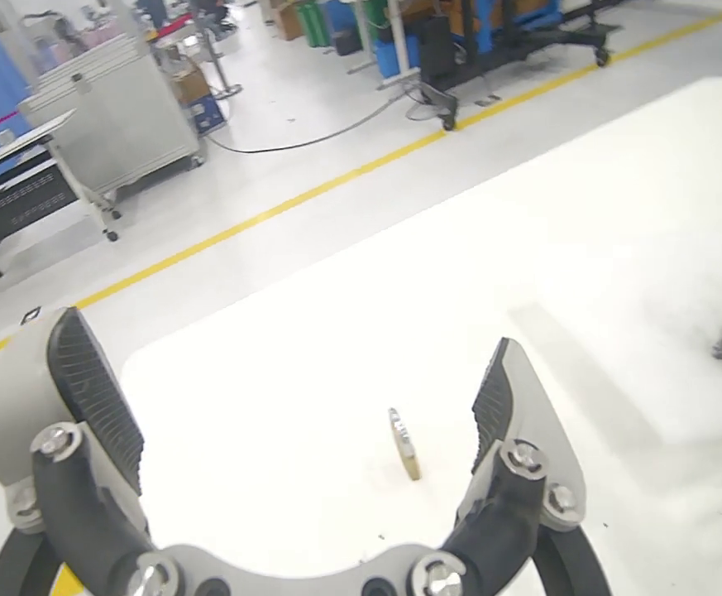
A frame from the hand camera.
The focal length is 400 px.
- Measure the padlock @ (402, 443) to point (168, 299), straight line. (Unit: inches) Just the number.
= 69.4
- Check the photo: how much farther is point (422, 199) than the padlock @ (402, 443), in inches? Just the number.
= 60.9
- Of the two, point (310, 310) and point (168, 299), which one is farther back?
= point (168, 299)
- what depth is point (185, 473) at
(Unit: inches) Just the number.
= 14.1
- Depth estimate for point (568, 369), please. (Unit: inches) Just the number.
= 14.2
